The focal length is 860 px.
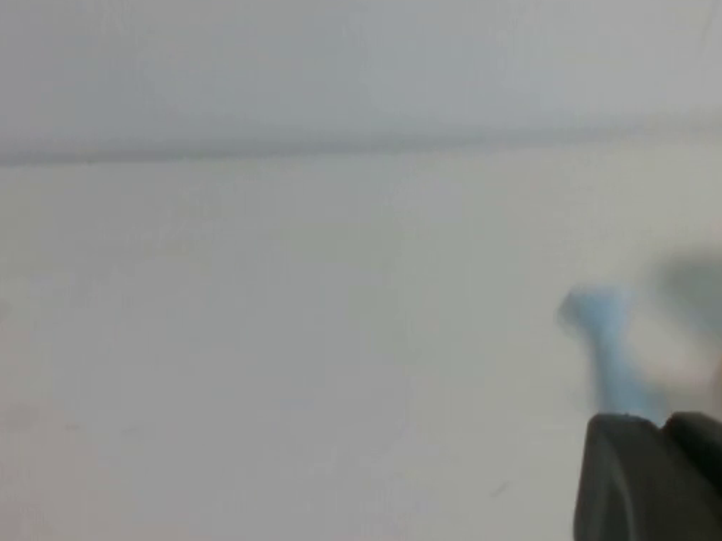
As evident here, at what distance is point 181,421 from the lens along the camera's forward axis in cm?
41.8

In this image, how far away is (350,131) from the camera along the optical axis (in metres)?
0.797

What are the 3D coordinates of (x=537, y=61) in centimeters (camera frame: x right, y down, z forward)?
(15.7, -18.5, 78.4)

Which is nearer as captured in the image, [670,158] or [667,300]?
[667,300]

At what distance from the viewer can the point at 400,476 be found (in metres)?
0.373

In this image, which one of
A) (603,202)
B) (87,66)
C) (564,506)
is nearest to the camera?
(564,506)

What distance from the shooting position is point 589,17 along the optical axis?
0.768 meters

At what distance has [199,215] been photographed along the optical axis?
2.180ft

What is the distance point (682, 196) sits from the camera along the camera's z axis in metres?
0.626

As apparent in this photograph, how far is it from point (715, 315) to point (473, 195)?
23.0 centimetres

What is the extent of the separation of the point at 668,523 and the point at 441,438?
31.4 centimetres

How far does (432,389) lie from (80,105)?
0.483 m

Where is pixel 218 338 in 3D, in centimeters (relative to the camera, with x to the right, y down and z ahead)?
(-8.1, 3.9, 48.9)

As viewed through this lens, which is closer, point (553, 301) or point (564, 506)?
point (564, 506)

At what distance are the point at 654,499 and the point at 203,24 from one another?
0.705 m

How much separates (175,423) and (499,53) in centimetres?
49.5

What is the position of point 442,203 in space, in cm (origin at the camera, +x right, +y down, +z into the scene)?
(6.1, -5.0, 65.0)

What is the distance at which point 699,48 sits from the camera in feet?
2.596

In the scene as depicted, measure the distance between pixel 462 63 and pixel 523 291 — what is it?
33.0cm

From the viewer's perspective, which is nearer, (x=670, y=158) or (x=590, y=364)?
(x=590, y=364)

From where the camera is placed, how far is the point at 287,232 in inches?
24.51

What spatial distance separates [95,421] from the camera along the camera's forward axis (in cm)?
42.2

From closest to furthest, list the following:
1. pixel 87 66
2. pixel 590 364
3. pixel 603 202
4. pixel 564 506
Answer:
1. pixel 564 506
2. pixel 590 364
3. pixel 603 202
4. pixel 87 66
